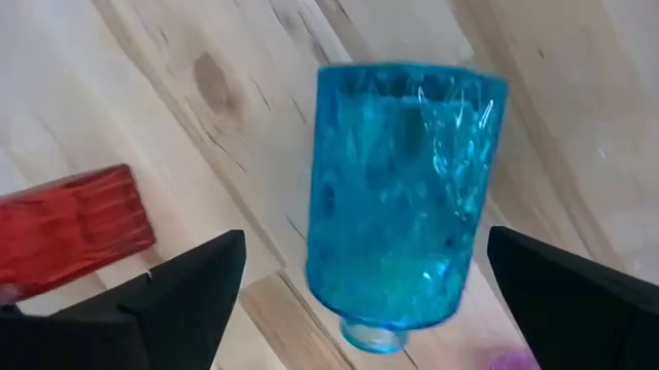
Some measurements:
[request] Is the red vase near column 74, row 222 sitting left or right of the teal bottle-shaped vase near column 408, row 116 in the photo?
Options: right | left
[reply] left
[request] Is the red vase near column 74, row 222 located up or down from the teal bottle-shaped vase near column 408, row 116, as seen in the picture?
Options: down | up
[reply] down
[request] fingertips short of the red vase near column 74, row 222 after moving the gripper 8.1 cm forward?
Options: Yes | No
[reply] No
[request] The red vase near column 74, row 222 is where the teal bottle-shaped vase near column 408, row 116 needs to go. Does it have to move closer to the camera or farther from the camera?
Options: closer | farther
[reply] farther
